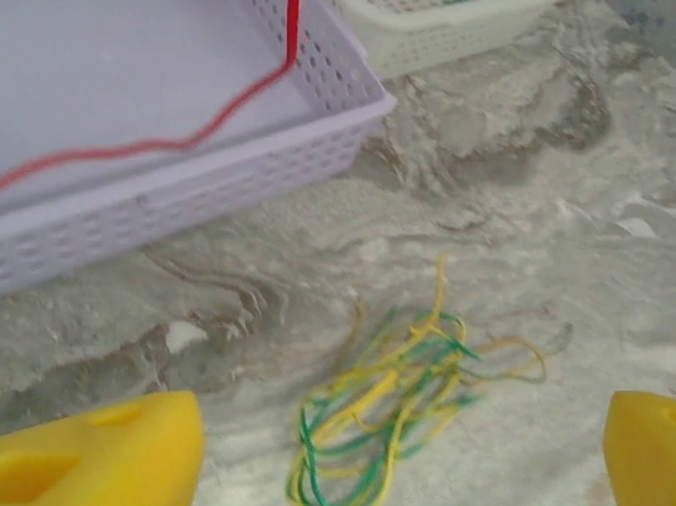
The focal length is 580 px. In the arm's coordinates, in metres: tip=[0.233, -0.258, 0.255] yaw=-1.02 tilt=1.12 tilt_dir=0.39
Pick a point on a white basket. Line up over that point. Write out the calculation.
White basket: at (447, 15)
Spot straight below the gripper: below the picture
Offset right in the picture ≈ 0.073 m
Offset up in the picture ≈ 0.308 m
Picture right, in the arm's axes = (cos(yaw), sin(yaw)) = (cos(-1.02), sin(-1.02)) = (0.523, -0.852)
Picture up, in the arm's axes = (-sin(yaw), cos(yaw)) = (0.852, 0.523)
Move = offset right × picture right + offset up × picture up = 0.073 × (0.523, -0.852) + 0.308 × (0.852, 0.523) = (0.301, 0.099) m
Target = tip + move = (0.233, -0.258) + (0.301, 0.099) = (0.534, -0.159) m
Length of the move = √(0.301² + 0.099²) = 0.317 m
Lined up before the move (within 0.02 m)? 0.317 ≥ 0.02, so no
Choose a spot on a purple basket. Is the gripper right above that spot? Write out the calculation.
Purple basket: at (153, 198)
Spot straight below the gripper: below the picture
Offset right in the picture ≈ -0.078 m
Offset up in the picture ≈ 0.155 m
Picture right, in the arm's axes = (cos(yaw), sin(yaw)) = (cos(-1.02), sin(-1.02)) = (0.523, -0.852)
Picture up, in the arm's axes = (-sin(yaw), cos(yaw)) = (0.852, 0.523)
Move = offset right × picture right + offset up × picture up = -0.078 × (0.523, -0.852) + 0.155 × (0.852, 0.523) = (0.091, 0.148) m
Target = tip + move = (0.233, -0.258) + (0.091, 0.148) = (0.324, -0.110) m
Length of the move = √(0.091² + 0.148²) = 0.174 m
Lined up (within 0.02 m)? 0.174 ≥ 0.02, so no
